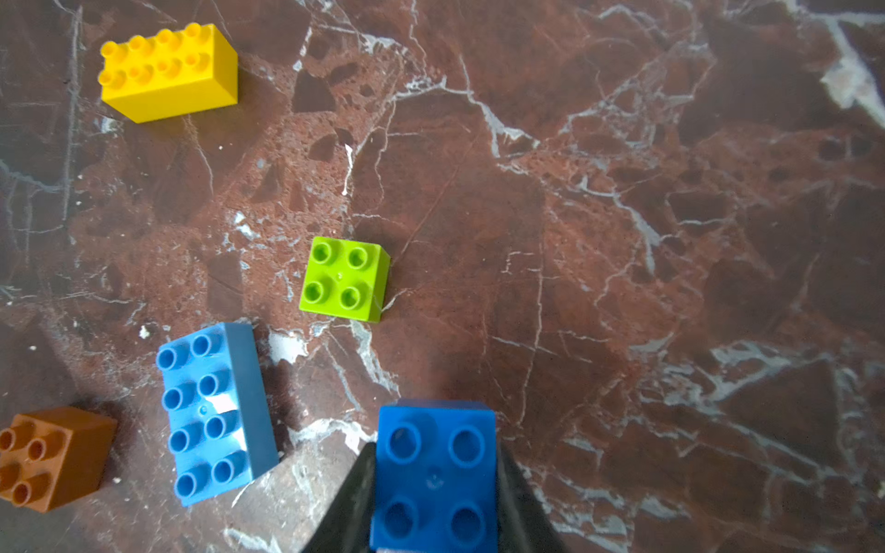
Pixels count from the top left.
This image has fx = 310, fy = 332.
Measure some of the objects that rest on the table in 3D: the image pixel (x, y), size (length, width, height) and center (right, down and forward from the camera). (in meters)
light blue toy brick: [221, 439], [0.062, 0.036, 0.022], [-0.100, 0.055, 0.137] m

